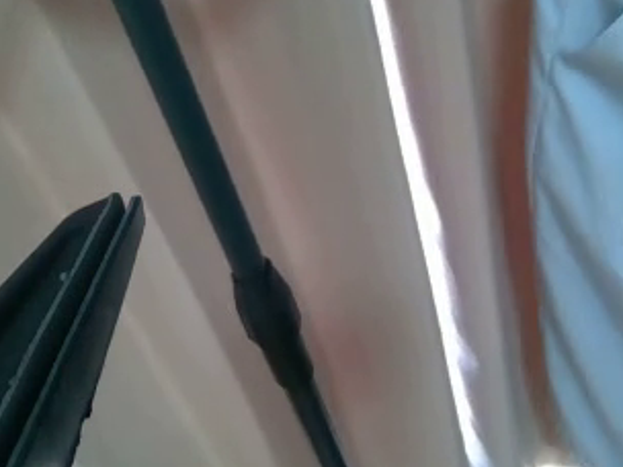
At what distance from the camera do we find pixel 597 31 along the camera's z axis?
1.454 feet

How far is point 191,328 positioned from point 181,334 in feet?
0.054

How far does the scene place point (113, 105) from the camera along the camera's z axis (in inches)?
17.90

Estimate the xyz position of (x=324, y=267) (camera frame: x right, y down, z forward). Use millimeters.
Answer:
(13, 32, 650)

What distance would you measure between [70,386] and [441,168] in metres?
0.469

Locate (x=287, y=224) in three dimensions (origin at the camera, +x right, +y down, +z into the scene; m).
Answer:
(-0.022, -0.009, 0.620)

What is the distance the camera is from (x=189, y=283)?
55.6cm

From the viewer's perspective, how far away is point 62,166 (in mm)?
498

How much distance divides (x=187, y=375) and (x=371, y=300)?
0.643ft

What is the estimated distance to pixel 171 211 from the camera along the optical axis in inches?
20.43

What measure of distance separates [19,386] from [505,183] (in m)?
0.532

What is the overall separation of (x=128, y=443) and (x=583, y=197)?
492 mm

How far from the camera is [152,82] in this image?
29.6cm

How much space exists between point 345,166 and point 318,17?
13.4 cm

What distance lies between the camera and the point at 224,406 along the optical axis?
66.5 centimetres

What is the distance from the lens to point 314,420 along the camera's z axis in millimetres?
449

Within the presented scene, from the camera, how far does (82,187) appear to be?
501 millimetres

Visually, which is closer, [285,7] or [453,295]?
[285,7]

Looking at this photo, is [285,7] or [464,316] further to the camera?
[464,316]

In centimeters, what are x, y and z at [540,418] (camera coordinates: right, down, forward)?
(28.5, 23.1, 82.1)

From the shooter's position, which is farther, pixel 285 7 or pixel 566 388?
pixel 566 388
